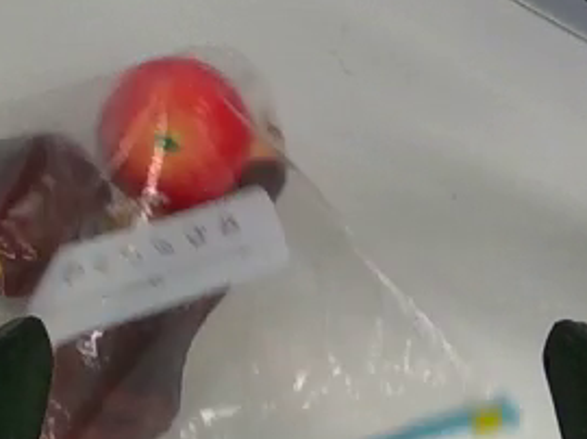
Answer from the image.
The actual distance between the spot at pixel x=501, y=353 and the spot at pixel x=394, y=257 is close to 3.7 inches.
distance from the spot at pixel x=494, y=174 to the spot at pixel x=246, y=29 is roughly 8.4 inches
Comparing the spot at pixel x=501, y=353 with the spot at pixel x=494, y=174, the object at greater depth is the spot at pixel x=494, y=174.
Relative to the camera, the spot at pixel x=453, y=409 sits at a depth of 20.3 inches.
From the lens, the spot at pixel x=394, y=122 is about 24.6 inches away.
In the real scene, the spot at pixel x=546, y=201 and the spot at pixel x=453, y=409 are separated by 7.9 inches, point to point.
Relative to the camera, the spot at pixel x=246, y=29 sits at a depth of 24.5 inches.
